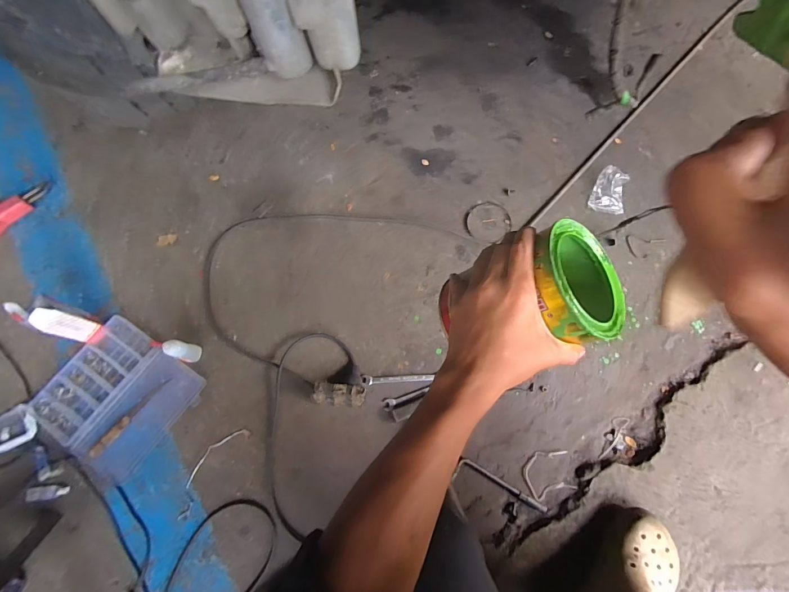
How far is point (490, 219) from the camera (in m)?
0.774
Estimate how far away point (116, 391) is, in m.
0.630
